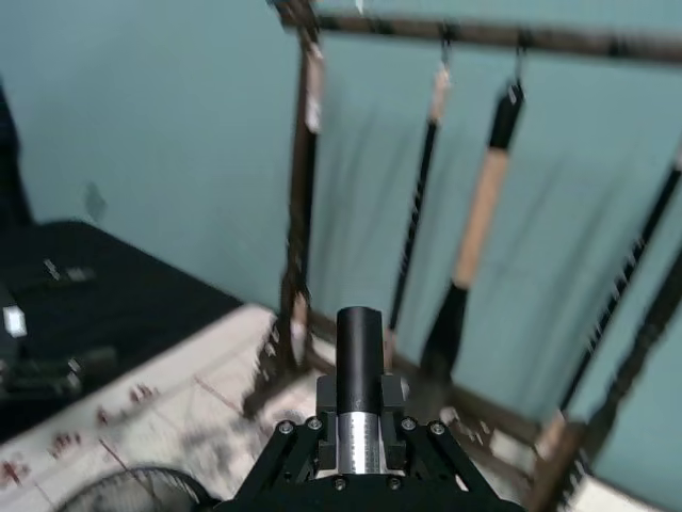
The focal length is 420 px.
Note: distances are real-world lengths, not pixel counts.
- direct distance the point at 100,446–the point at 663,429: 47 cm
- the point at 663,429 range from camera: 35 cm
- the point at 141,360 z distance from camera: 42 cm
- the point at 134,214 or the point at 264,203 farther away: the point at 134,214
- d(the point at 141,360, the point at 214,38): 35 cm
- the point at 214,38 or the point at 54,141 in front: the point at 214,38
